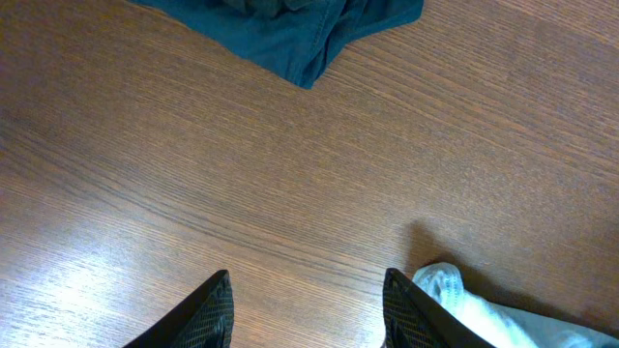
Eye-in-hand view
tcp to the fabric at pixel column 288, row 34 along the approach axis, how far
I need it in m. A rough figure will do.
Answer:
Roughly 0.17 metres.
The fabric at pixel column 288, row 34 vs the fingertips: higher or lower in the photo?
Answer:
Higher.
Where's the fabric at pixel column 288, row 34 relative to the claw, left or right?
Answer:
Left.
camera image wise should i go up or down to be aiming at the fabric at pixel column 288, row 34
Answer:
Up.
